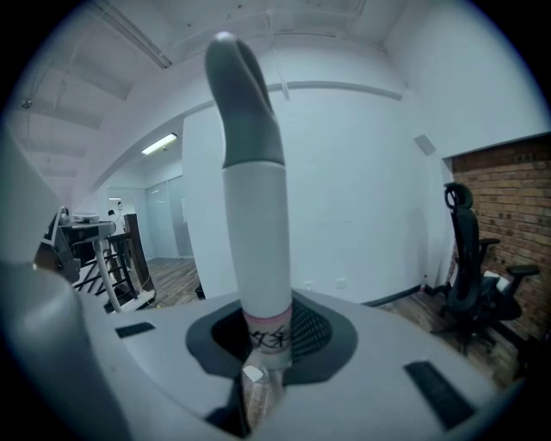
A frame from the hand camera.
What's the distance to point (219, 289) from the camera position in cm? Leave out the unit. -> 111.4
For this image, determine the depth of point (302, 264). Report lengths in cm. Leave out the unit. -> 100.8
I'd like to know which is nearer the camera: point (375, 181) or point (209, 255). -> point (375, 181)
